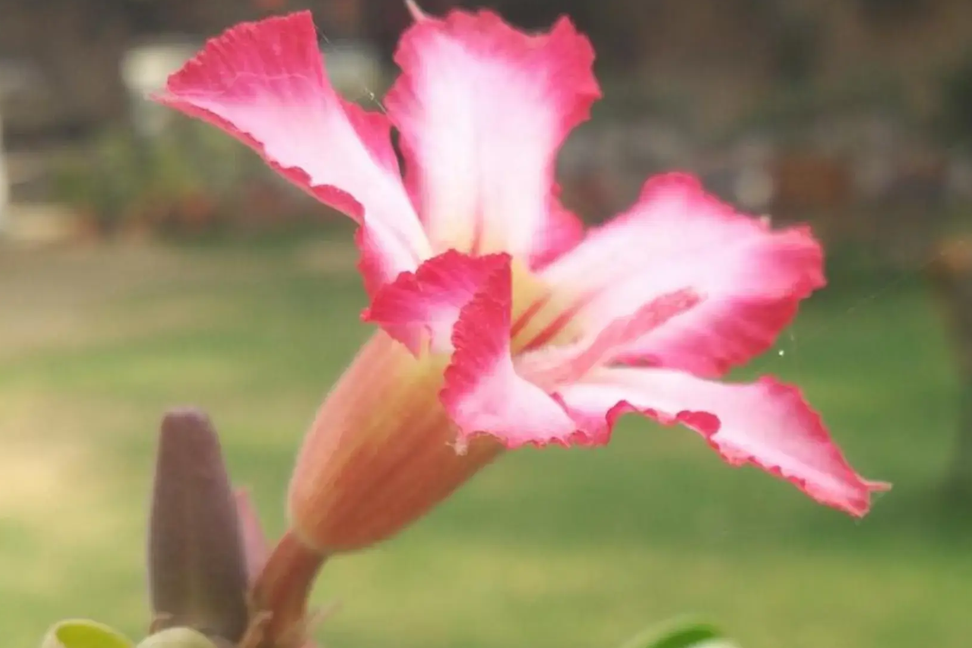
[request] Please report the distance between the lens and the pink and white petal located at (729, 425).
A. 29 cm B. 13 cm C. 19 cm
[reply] C
